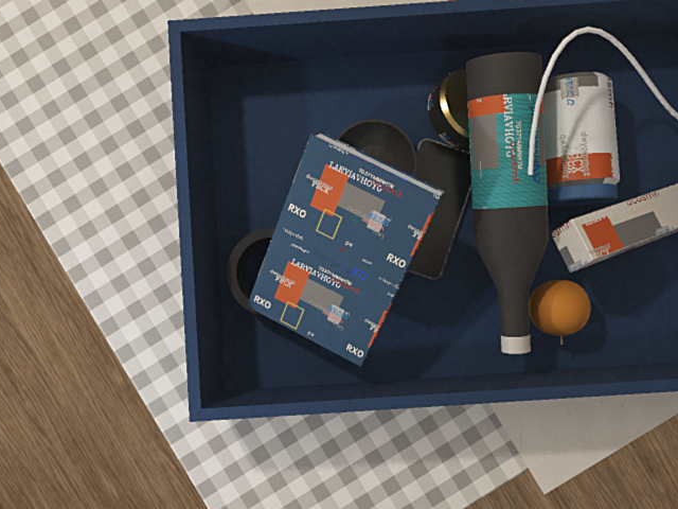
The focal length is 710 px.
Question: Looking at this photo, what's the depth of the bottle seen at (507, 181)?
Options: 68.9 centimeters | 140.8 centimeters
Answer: 68.9 centimeters

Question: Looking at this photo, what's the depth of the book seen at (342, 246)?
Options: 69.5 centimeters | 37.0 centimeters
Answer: 69.5 centimeters

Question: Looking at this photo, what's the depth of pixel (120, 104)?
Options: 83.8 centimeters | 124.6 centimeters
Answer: 83.8 centimeters

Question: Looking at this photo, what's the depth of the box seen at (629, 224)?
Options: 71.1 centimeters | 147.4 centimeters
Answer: 71.1 centimeters

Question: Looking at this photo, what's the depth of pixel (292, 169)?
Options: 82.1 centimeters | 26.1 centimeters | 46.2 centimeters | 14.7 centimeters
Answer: 82.1 centimeters

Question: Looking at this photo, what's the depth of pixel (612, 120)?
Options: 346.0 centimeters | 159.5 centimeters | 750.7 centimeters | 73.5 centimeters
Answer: 73.5 centimeters

